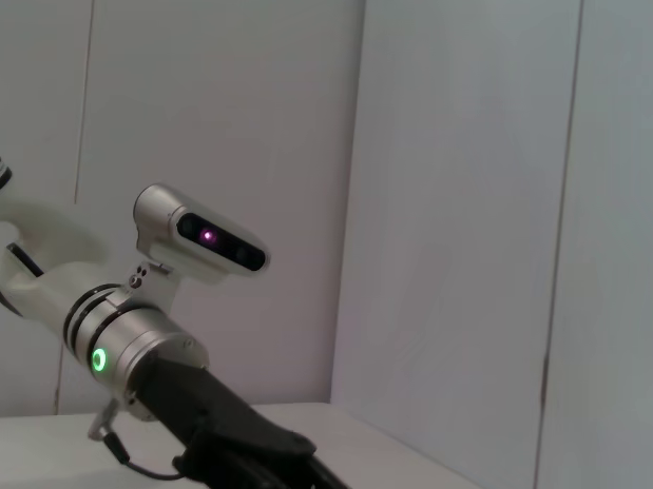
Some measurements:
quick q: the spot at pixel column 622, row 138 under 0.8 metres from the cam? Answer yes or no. Yes
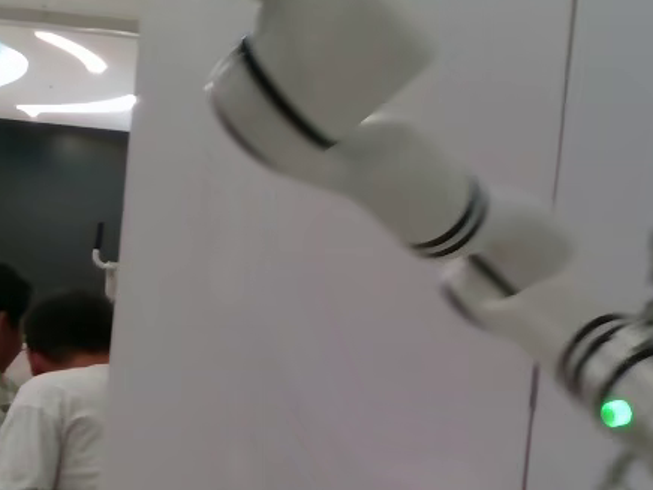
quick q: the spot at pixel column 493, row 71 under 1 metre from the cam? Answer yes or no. Yes
